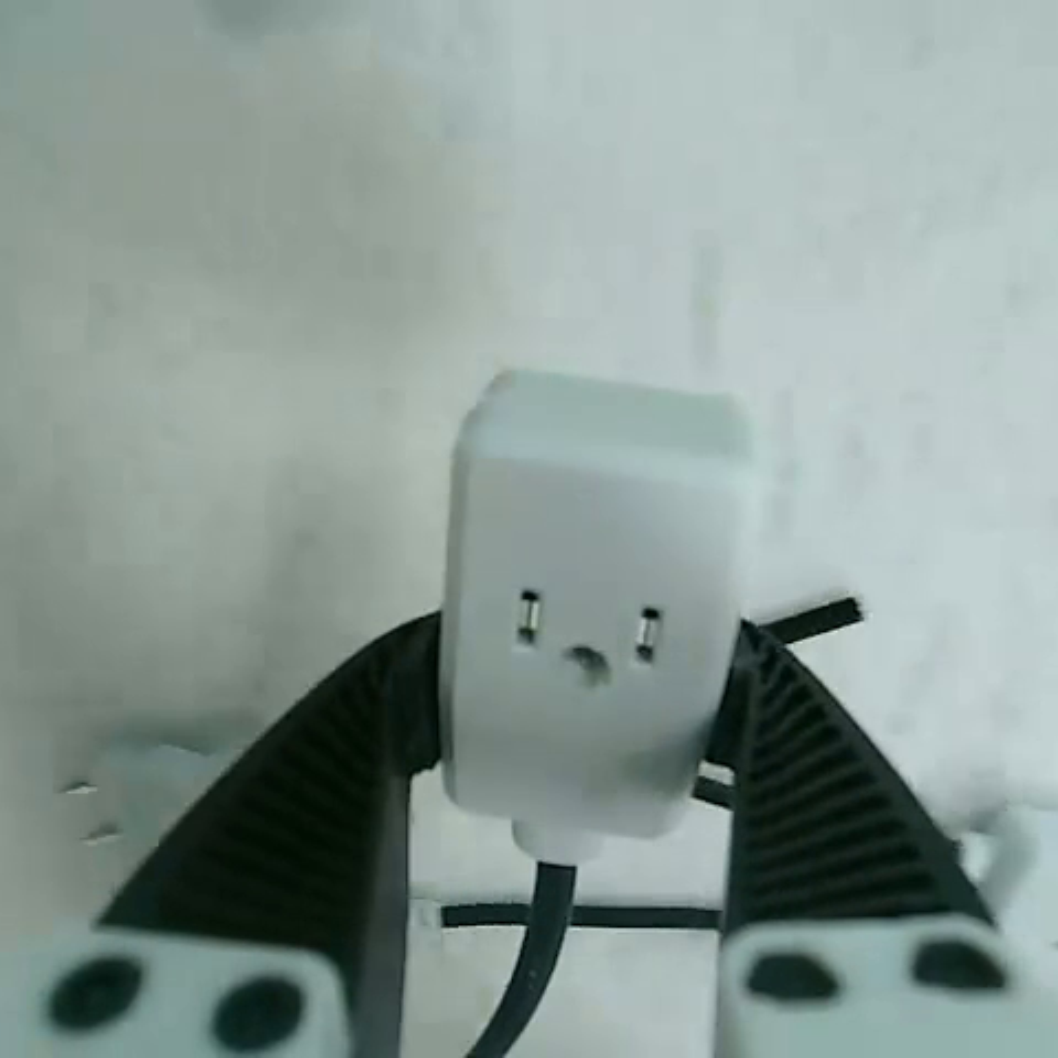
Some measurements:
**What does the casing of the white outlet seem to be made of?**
plastic

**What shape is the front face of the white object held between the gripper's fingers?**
rectangle with rounded corners

**Determine whether the item at pixel (122, 787) or the white outlet socket at pixel (596, 596) is closer to the camera.**
The white outlet socket

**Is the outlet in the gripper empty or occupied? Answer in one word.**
empty

